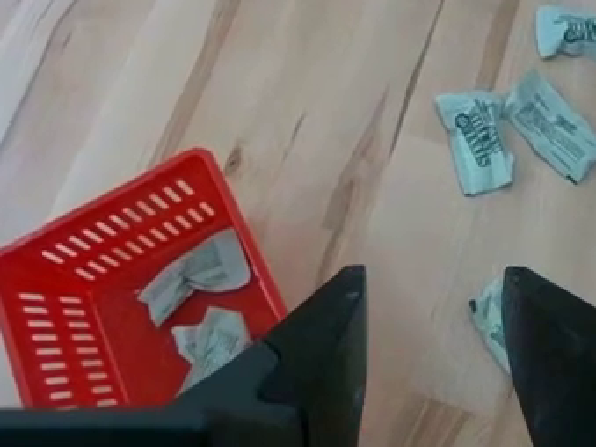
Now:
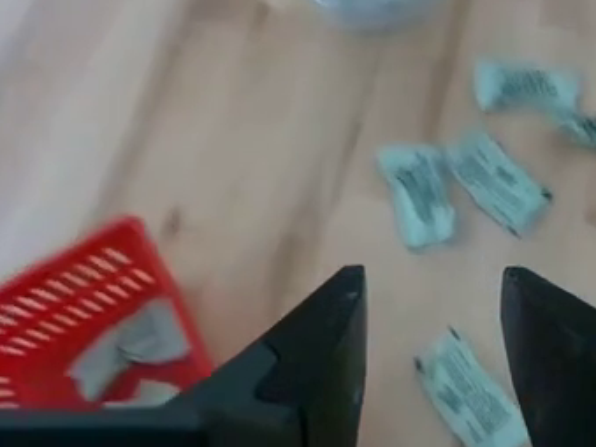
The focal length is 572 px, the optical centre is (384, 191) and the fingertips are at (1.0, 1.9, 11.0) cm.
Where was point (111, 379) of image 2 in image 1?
[177, 305]
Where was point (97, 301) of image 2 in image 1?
[163, 231]
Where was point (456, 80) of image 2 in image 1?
[517, 25]
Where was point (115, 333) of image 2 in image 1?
[181, 261]
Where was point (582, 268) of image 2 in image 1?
out of view
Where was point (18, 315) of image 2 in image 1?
[91, 240]
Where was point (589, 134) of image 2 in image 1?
out of view
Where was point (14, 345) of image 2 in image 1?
[88, 269]
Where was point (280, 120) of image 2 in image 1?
[340, 62]
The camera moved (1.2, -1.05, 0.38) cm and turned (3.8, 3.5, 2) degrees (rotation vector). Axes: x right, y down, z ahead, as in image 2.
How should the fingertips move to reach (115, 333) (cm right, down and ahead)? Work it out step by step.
Same point in image 1: (181, 261)
Lens distortion: small
Corrected for the turn = (181, 261) rotated by (-3.8, -3.5, -2) degrees = (142, 310)
Shift in x = 142 - 115 = 27 px
Pixels from centre = 142 - 384 = -242 px
Depth = (focal length × move right - pixels from centre × move ahead) / shift = (572 × 1.2 - (-242) × 0.38) / 27 = (686.4 - (-91.96)) / 27 = 778.36 / 27 = 28.8 cm
Right of the camera ≈ -13.7 cm
Down from the camera ≈ 7.2 cm
Offset = (right, down, depth) - fingertips = (-13.7, 7.2, 28.8) - (1.0, 1.9, 11.0) = (-14.7, 5.3, 17.8) cm
Is that point where the fingertips would close? no
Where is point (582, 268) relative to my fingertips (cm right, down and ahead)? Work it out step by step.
Same point in image 1: out of view, so can't triangulate
Estimated depth ≈ 29.4 cm
Right of the camera = (x - centre x) × depth / focal length = (582 - 384) × 29.4 / 572 = 10.2 cm
Down from the camera = (y - centre y) × depth / focal length = (268 - 191) × 29.4 / 572 = 4.0 cm
Offset = (right, down, depth) - fingertips = (10.2, 4.0, 29.4) - (1.0, 1.9, 11.0) = (9.2, 2.1, 18.4) cm
Is that point where the fingertips would close? no
